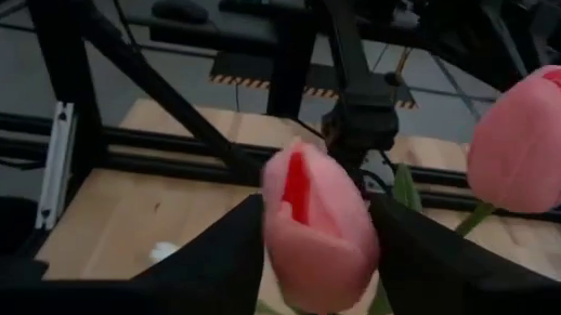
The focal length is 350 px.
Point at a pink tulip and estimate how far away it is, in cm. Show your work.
Pixel: (539, 130)
Opposite edges: (514, 211), (558, 66)
Size in the image = √((558 − 514)² + (211 − 66)²) = 152 px
Actual size ≈ 5.2 cm
Depth = focal length × actual size / size in the image = 350 × 5.2 / 152 = 12.0 cm
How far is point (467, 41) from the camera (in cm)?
21.8
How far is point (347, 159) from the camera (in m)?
0.48
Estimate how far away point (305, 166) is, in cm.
9.2
